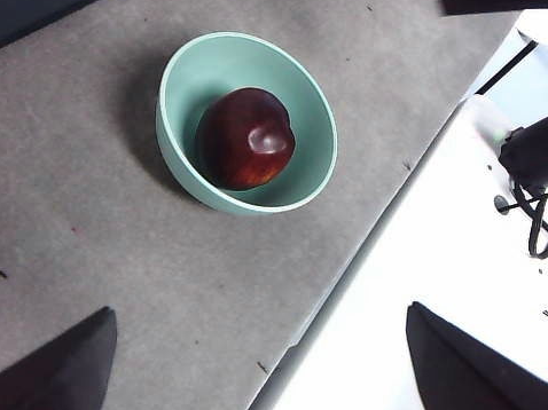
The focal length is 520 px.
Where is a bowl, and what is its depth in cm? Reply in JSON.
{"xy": [214, 64], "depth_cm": 34.6}
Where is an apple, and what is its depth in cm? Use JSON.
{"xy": [245, 139], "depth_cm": 31.1}
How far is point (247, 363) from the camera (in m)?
0.32
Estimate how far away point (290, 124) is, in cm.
36.6
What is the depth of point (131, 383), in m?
0.28
